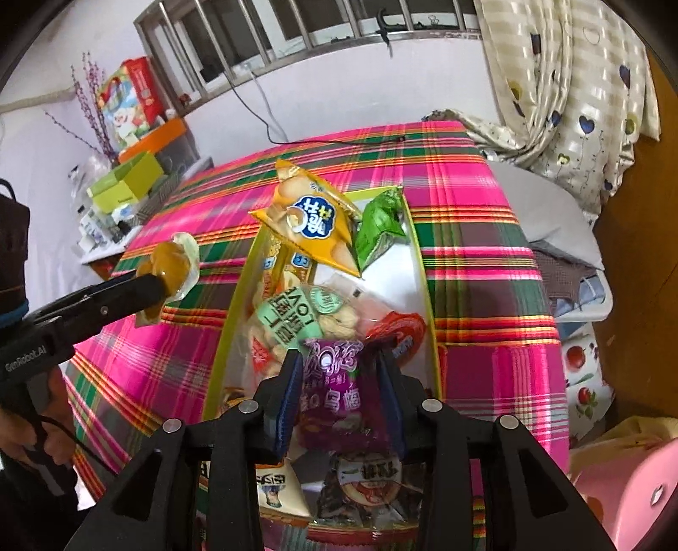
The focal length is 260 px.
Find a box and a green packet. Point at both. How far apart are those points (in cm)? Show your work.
Box: pixel (128, 182), depth ≈ 51.4 cm
Green packet: pixel (380, 230), depth ≈ 20.9 cm
Difference in the image plane ≈ 67.9 cm
Depth difference = 51.4 - 20.9 = 30.5 cm
Distance = √(difference in the image plane² + depth difference²) = √(67.9² + 30.5²) = 74.4 cm
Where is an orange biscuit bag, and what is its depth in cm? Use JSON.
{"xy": [309, 215], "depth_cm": 19.9}
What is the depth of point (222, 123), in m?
0.720
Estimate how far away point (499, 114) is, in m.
0.501
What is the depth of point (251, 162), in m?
0.537
